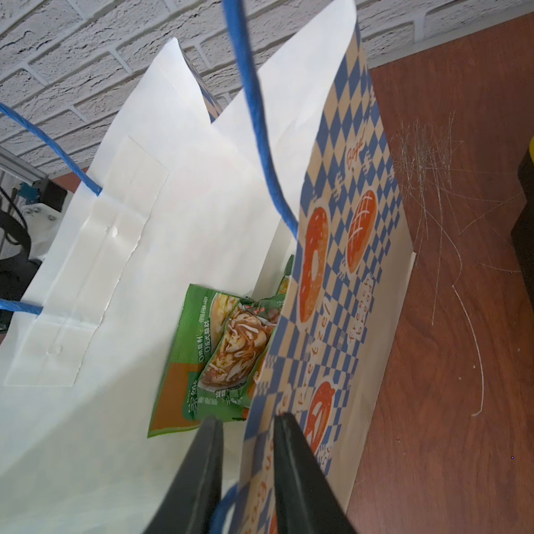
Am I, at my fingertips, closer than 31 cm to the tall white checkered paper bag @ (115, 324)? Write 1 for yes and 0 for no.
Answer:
1
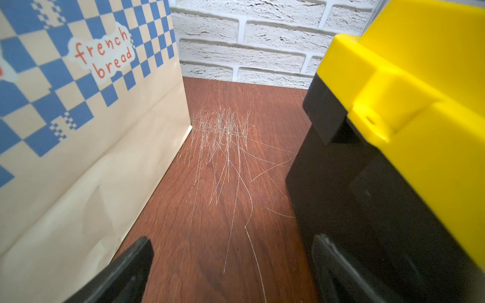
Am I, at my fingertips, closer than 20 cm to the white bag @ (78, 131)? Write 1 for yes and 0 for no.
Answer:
1
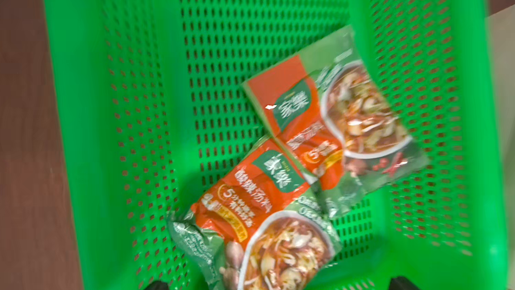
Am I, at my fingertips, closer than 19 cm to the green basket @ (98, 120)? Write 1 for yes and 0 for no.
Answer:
1
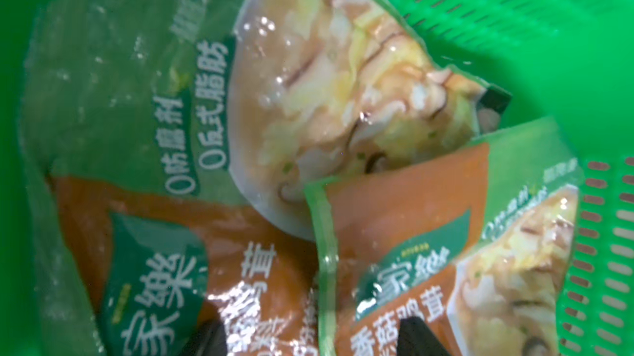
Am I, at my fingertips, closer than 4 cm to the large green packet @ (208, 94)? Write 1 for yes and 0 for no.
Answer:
0
